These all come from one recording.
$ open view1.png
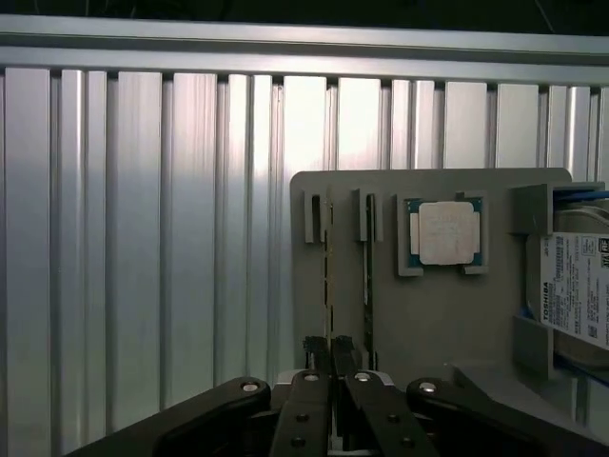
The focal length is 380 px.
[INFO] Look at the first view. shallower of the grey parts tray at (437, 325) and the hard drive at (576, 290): The hard drive.
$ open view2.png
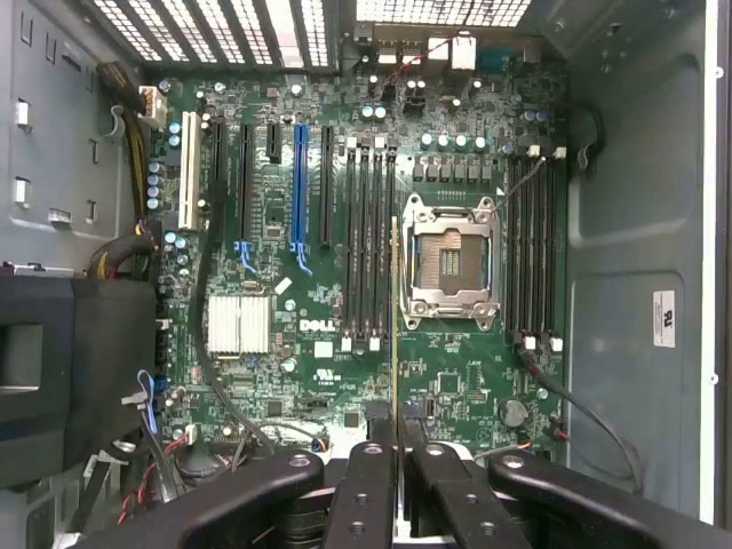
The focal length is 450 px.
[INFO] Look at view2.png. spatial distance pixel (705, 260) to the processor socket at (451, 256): 6.7 inches.
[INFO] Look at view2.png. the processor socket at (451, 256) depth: 13.7 inches.
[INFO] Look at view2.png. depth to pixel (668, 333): 9.5 inches.
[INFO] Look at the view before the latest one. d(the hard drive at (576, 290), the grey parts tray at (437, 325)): 3.5 inches.
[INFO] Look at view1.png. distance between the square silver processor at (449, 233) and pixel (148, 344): 8.9 inches.
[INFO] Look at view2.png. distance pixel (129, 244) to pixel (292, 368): 5.6 inches.
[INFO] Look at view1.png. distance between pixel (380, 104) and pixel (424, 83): 1.4 inches.
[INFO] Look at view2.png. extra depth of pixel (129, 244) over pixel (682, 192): 1.8 inches.
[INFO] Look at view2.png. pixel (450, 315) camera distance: 13.6 inches.
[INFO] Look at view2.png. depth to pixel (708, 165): 8.0 inches.
